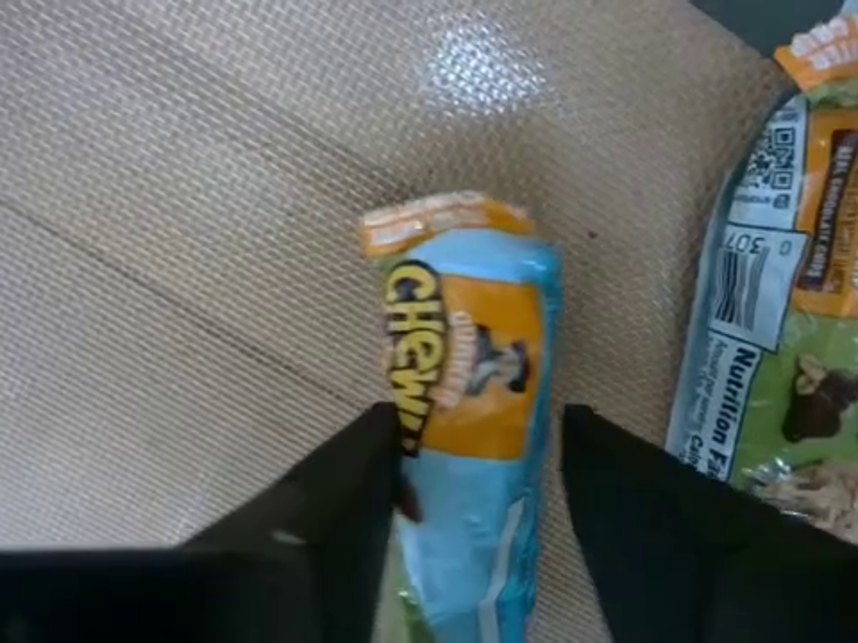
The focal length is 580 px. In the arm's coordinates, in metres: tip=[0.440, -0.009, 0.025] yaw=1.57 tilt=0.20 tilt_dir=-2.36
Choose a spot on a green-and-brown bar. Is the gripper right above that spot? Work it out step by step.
Green-and-brown bar: at (823, 284)
Spot straight below the gripper: (480, 427)
Error right in the picture ≈ 0.053 m
Error up in the picture ≈ 0.029 m
Picture right, in the arm's axes = (cos(yaw), sin(yaw)) = (cos(1.57), sin(1.57)) = (0.001, 1.000)
Picture up, in the arm's axes = (-sin(yaw), cos(yaw)) = (-1.000, 0.001)
Move = error right * picture right + error up * picture up = 0.053 * (0.001, 1.000) + 0.029 * (-1.000, 0.001) = (-0.029, 0.053) m
New position = tip + move = (0.440, -0.009) + (-0.029, 0.053) = (0.411, 0.044) m
Length of the move = sqrt((-0.029)^2 + 0.053^2) = 0.060 m
Lined up (within 0.02 m)? 0.060 >= 0.02, so no
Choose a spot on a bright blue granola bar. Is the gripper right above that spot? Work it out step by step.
Bright blue granola bar: at (467, 386)
Spot straight below the gripper: (480, 427)
Error right in the picture ≈ -0.001 m
Error up in the picture ≈ 0.014 m
Picture right, in the arm's axes = (cos(yaw), sin(yaw)) = (cos(1.57), sin(1.57)) = (0.001, 1.000)
Picture up, in the arm's axes = (-sin(yaw), cos(yaw)) = (-1.000, 0.001)
Move = error right * picture right + error up * picture up = -0.001 * (0.001, 1.000) + 0.014 * (-1.000, 0.001) = (-0.014, -0.001) m
New position = tip + move = (0.440, -0.009) + (-0.014, -0.001) = (0.426, -0.010) m
Length of the move = sqrt((-0.014)^2 + (-0.001)^2) = 0.014 m
Lined up (within 0.02 m)? 0.014 < 0.02, so yes
